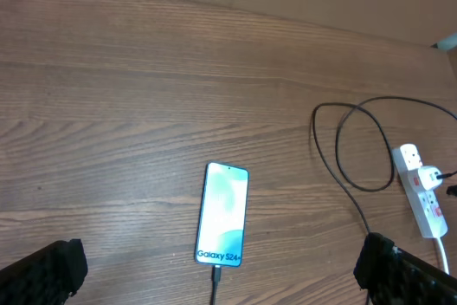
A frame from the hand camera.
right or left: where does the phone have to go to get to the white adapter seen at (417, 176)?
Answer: Right.
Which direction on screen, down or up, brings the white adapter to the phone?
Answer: Down.
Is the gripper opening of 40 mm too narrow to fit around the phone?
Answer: Yes.
